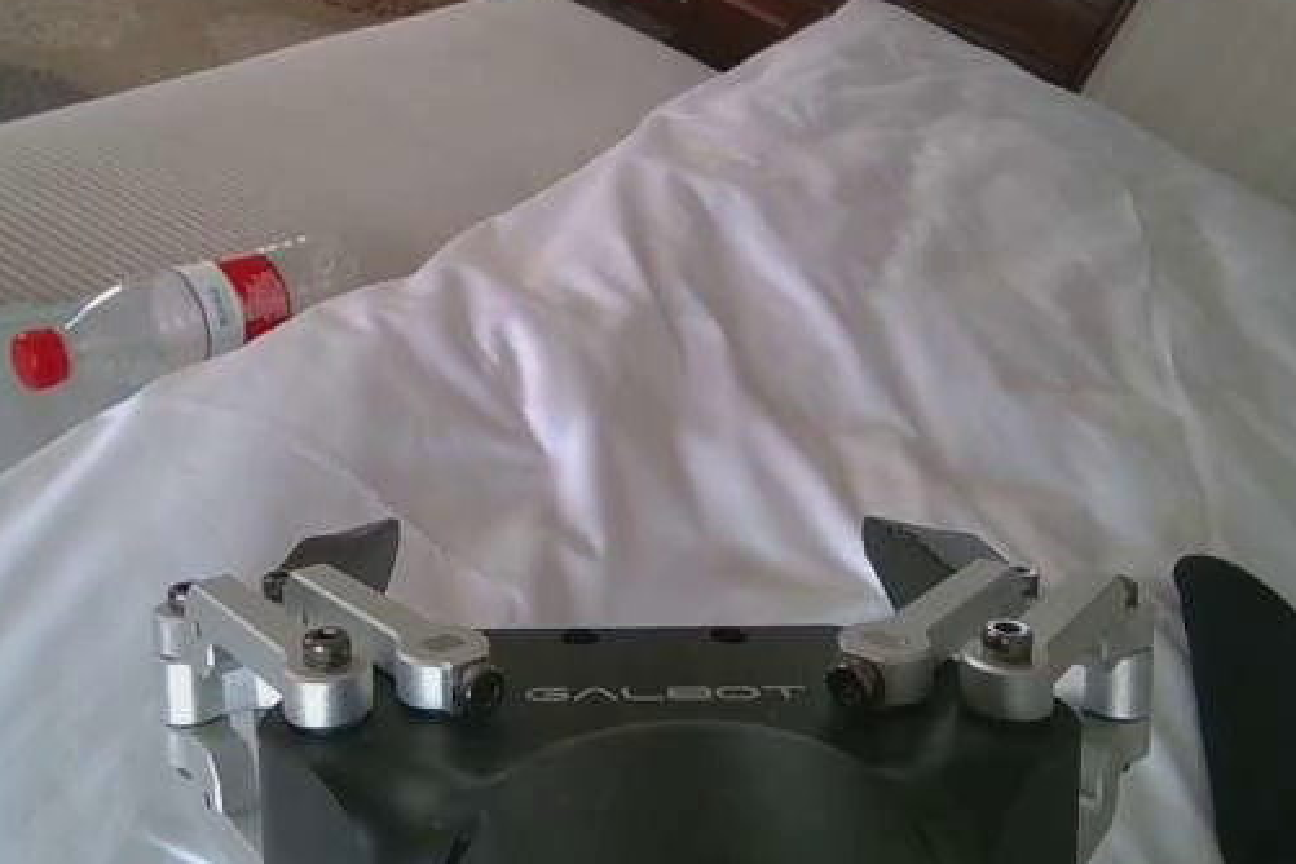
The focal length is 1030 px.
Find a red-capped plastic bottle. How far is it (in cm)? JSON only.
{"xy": [146, 329], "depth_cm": 56.4}
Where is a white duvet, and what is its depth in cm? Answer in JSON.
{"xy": [875, 278], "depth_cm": 64.5}
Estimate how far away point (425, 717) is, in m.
0.12
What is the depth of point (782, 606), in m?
0.38
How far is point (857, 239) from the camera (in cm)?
68.3
